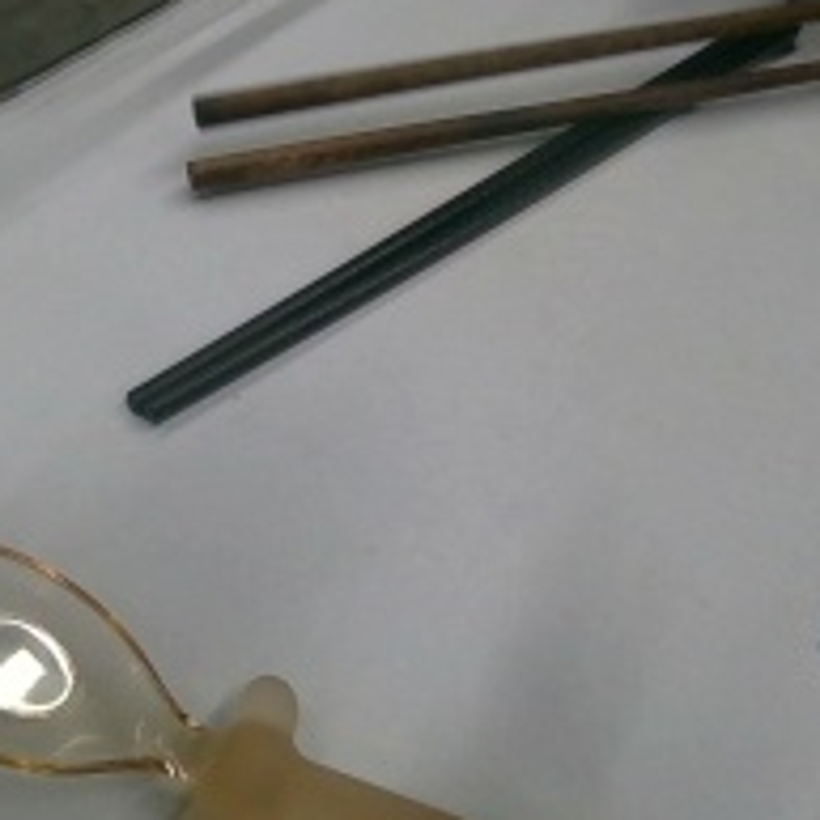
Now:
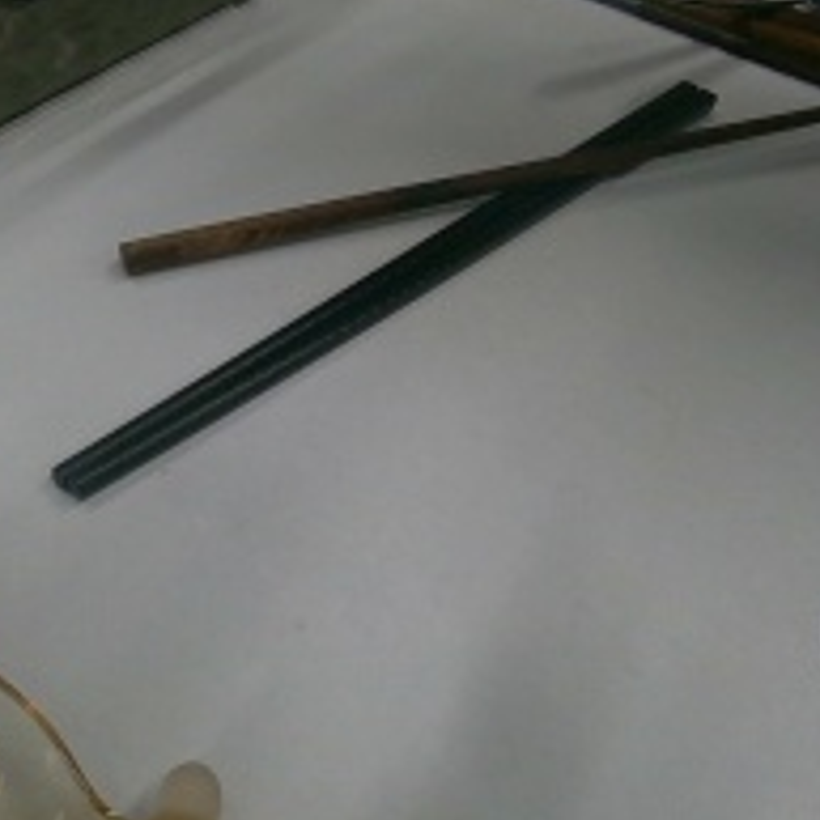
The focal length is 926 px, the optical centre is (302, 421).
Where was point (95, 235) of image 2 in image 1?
[162, 167]
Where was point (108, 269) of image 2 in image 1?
[175, 195]
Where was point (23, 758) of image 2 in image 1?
[105, 666]
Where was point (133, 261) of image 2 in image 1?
[201, 182]
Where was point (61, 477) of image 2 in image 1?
[135, 402]
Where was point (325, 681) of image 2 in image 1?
[396, 604]
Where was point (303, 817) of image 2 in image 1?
[376, 732]
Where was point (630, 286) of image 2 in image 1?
[707, 220]
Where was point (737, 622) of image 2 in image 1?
[813, 556]
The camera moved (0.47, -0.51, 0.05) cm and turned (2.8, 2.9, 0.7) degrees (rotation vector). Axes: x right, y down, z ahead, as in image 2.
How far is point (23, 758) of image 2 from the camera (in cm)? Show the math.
Same point in image 1: (105, 666)
Lens distortion: small
Without the rotation = (105, 666) rotated by (-2.8, -2.9, -0.7) degrees = (56, 721)
Parallax in y = 721 − 758 = -37 px
Pixels from centre = 721 − 421 = 300 px
Depth = (focal length × move down − pixels from centre × move ahead) / parallax = (926 × (-0.51) − 300 × 0.05) / (-37) = (-472.26 − 15) / (-37) = -487.26 / (-37) = 13.2 cm
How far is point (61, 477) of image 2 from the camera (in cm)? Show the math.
Same point in image 1: (135, 402)
Lens distortion: small
Without the rotation = (135, 402) rotated by (-2.8, -2.9, -0.7) degrees = (86, 450)
Parallax in y = 450 − 477 = -27 px
Pixels from centre = 450 − 421 = 29 px
Depth = (focal length × move down − pixels from centre × move ahead) / parallax = (926 × (-0.51) − 29 × 0.05) / (-27) = (-472.26 − 1.45) / (-27) = -473.71 / (-27) = 17.5 cm
